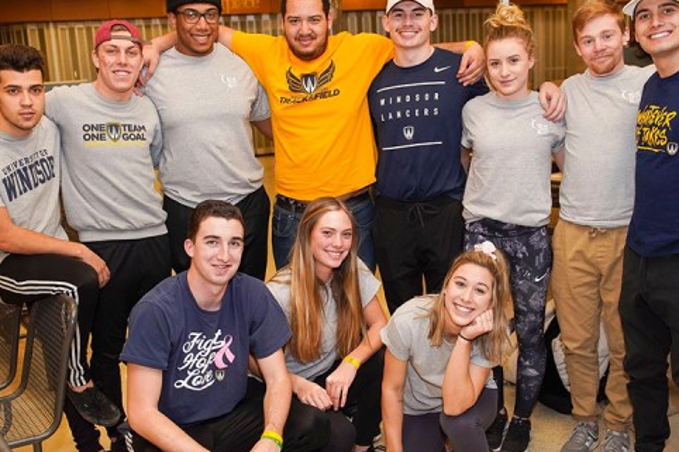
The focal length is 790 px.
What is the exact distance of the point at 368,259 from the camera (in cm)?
338

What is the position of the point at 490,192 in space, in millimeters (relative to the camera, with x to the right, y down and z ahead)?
(574, -128, 2976)

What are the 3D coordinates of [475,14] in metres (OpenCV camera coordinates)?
(2.65, -4.12, 15.39)

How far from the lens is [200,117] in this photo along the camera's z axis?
315 cm

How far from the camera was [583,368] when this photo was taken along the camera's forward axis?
3.19 m

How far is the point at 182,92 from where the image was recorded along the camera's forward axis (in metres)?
3.17

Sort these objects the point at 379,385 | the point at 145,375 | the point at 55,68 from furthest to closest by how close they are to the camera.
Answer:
the point at 55,68 > the point at 379,385 > the point at 145,375

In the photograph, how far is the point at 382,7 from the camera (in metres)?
14.5

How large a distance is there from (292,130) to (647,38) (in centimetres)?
140

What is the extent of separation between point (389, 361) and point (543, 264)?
0.75 m

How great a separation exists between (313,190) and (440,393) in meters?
0.96

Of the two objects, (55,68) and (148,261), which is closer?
(148,261)

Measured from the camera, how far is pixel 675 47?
244 centimetres

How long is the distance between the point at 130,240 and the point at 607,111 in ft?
6.06

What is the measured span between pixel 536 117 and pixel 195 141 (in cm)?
133

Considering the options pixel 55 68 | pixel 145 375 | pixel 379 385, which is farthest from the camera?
pixel 55 68

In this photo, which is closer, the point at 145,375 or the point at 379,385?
the point at 145,375

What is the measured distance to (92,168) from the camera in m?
2.96

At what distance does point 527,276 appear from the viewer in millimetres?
3057

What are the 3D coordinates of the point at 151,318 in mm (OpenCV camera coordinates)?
(-586, 290, 2448)

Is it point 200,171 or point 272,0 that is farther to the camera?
point 272,0

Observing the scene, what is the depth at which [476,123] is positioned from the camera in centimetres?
301

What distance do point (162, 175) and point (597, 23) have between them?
1778 mm
